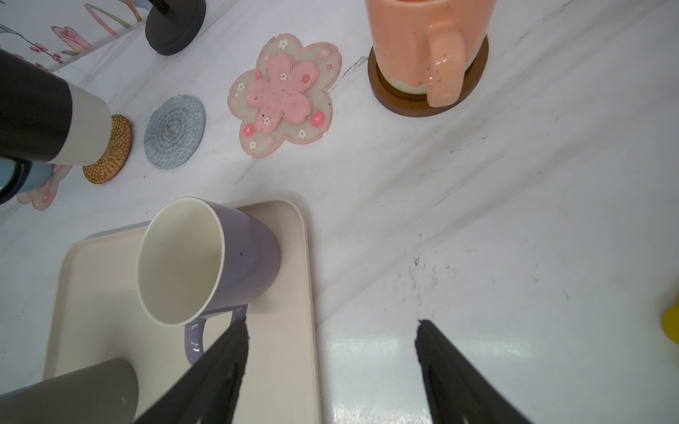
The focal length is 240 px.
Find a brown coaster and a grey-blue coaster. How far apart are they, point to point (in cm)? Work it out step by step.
Brown coaster: at (104, 168), depth ≈ 36.4 cm
Grey-blue coaster: at (175, 127), depth ≈ 33.2 cm
Offset across the image ≈ 13.9 cm
Depth offset = 36.4 - 33.2 = 3.2 cm
Total distance = sqrt(offset across the image^2 + depth offset^2) = sqrt(13.9^2 + 3.2^2) = 14.3 cm
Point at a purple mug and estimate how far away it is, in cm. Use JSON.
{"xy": [234, 255], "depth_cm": 17.3}
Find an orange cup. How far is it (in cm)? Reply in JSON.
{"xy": [428, 34], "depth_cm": 14.8}
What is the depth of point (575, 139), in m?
0.187
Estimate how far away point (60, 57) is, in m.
0.523
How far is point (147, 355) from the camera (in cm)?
27.2
